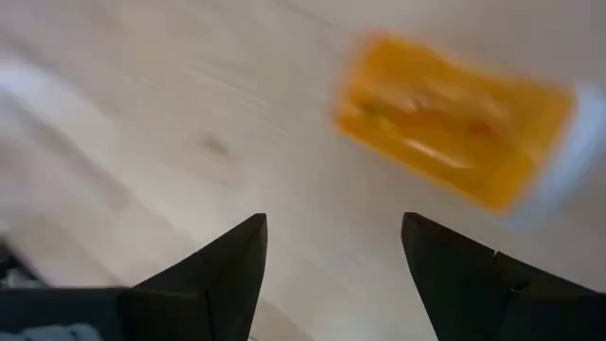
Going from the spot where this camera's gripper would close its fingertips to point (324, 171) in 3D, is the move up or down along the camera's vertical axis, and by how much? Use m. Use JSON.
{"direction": "up", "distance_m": 0.019}

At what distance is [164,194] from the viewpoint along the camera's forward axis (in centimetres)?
20.3

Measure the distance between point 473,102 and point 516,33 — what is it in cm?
2.5

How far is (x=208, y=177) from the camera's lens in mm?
182

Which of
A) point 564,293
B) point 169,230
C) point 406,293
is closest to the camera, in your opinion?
point 564,293

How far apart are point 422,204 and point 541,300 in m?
0.084

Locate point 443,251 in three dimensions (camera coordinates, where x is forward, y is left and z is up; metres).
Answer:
(0.079, -0.036, -0.020)

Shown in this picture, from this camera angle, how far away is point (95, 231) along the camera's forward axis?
0.254 meters

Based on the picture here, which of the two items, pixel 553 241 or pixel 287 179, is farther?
pixel 287 179

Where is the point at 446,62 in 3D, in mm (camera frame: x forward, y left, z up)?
(114, -53, 41)

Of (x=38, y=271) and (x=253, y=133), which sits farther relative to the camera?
(x=38, y=271)

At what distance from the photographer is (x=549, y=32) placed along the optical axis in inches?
3.91

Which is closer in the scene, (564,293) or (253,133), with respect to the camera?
(564,293)

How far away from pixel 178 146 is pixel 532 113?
174 millimetres

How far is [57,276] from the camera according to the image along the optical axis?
0.309 m

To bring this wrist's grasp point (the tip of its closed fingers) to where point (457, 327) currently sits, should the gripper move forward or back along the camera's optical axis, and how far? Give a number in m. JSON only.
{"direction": "back", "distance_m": 0.035}

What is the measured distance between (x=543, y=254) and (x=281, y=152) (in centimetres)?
11.9

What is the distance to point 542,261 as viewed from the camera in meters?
0.120

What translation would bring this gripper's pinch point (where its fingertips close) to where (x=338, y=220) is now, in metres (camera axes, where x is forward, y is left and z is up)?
(0.044, -0.006, -0.005)

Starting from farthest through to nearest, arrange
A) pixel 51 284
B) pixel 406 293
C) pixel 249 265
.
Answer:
pixel 51 284 → pixel 406 293 → pixel 249 265

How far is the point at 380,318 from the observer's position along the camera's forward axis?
0.160m

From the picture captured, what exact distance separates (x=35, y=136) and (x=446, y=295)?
1.027 ft

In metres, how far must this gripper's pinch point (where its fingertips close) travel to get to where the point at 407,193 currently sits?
0.044

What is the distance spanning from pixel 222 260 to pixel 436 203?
9.7 centimetres

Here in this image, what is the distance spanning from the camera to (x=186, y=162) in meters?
0.186

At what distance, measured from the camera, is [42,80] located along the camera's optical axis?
222 mm

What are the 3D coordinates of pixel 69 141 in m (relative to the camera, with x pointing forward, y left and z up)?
(0.230, 0.178, 0.023)
